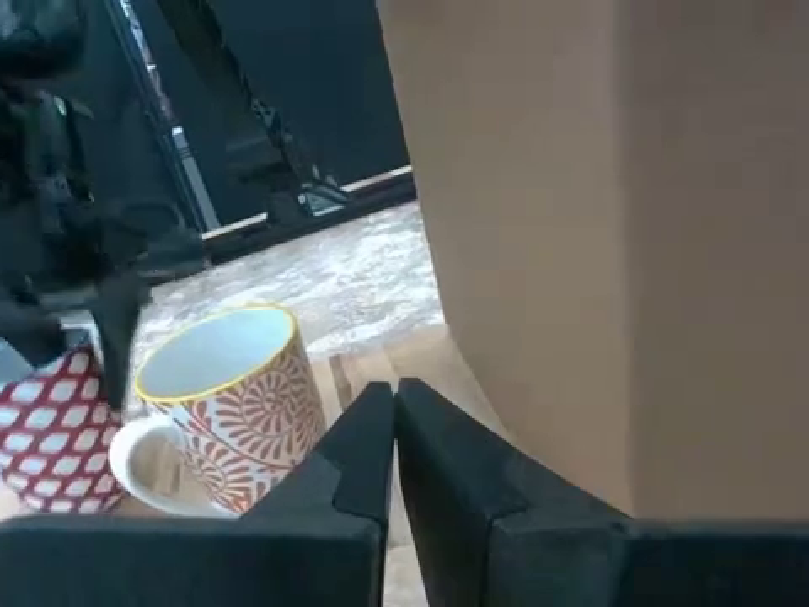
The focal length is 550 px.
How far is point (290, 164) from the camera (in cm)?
72.4
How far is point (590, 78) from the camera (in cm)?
12.0
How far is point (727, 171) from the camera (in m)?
0.119
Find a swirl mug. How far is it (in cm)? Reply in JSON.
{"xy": [226, 388], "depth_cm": 24.5}
